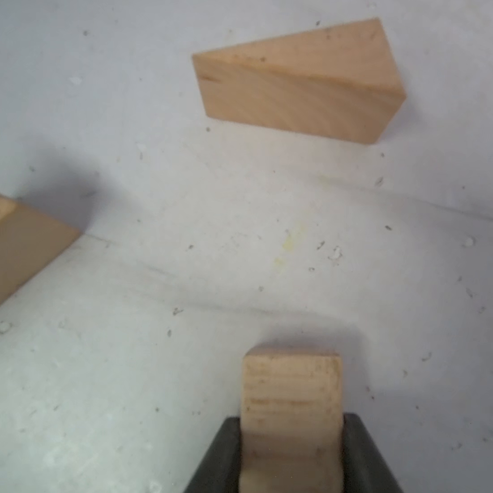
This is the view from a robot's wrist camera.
Question: For alignment with the pale wood block @ (319, 81), what lateral step should the arm take, in metres? Digits only. Use signs: + is right.
Answer: 0.008

Question: How much farther forward along the gripper's axis is the pale wood block @ (319, 81) than the fingertips, in metres? Digits only.
Answer: 0.044

Question: Which way, up or down in the wrist camera picture, should the jaws move so they point straight at the pale wood block @ (319, 81)?
Answer: up

